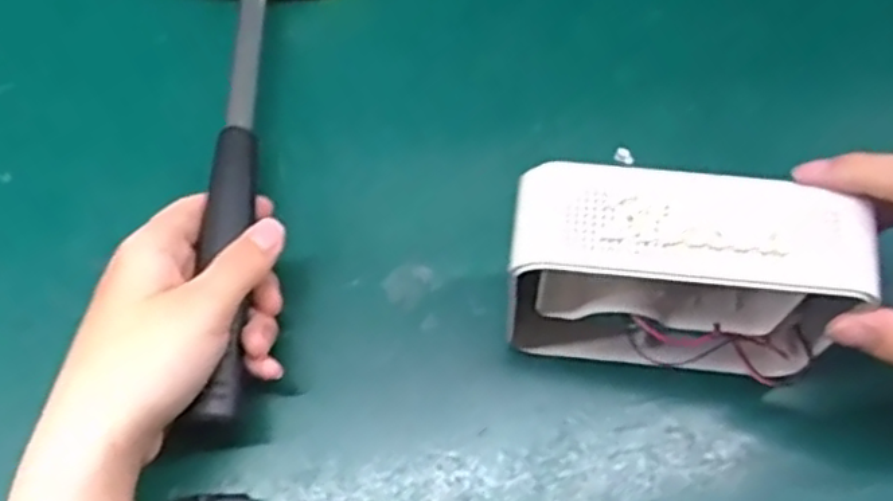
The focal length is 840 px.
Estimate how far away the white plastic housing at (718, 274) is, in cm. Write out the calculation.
Opposite edges: (510, 254), (881, 294)
True size ≈ 14.2 cm
Size in the image = √((881 - 510)² + (294 - 254)²) = 373 px
Distance = focal length · true size / size in the image = 840 · 14.2 / 373 = 32.0 cm
